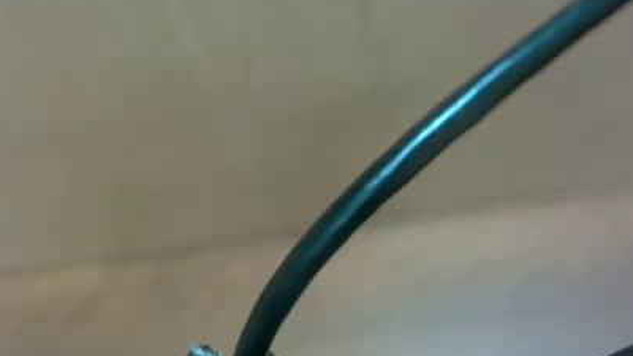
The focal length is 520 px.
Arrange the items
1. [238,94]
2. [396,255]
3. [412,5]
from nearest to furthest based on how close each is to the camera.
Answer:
[412,5]
[238,94]
[396,255]

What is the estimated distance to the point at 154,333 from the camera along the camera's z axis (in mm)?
542

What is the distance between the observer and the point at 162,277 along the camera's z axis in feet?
1.924

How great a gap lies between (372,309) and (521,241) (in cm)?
15.5

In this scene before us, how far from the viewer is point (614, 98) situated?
465 millimetres

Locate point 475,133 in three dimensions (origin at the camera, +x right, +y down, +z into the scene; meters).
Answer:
(0.141, -0.040, 0.489)

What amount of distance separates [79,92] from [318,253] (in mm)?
421

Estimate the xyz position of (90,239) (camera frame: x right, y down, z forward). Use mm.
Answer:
(-278, 76, 602)

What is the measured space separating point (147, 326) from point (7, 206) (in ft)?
0.709

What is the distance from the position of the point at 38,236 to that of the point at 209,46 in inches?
14.45

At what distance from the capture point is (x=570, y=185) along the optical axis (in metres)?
0.543

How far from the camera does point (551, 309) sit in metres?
0.471

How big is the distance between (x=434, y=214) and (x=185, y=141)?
268mm

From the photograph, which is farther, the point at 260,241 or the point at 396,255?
the point at 260,241

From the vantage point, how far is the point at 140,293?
58.0 centimetres

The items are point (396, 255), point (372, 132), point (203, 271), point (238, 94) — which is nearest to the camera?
point (238, 94)

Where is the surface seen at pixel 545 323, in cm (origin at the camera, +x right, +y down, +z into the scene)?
(19.2, 12.5, 46.4)

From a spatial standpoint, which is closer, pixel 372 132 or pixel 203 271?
pixel 372 132

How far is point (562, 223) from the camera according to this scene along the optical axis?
0.520 metres

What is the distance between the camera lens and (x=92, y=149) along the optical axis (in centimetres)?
48.6

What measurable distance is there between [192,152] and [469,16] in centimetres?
26.9

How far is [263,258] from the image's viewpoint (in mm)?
572

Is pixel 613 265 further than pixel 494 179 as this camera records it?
No
